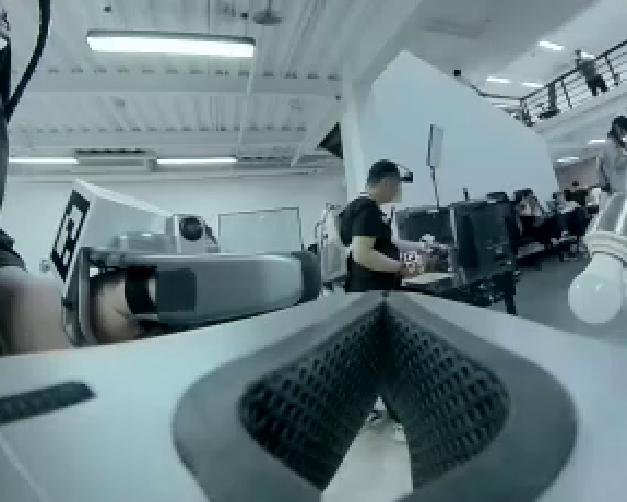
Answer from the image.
What's the depth of the lamp near (x=608, y=260) in this frame (m)?

0.23

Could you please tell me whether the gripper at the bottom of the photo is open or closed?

Open at the near end

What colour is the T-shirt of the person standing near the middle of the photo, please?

The person's T-shirt is black.

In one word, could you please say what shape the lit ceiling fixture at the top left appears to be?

Rectangular

